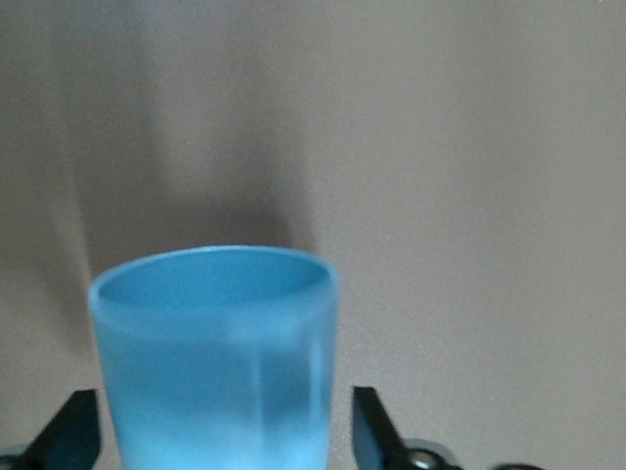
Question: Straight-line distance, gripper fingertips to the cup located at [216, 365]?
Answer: 0.053 meters.

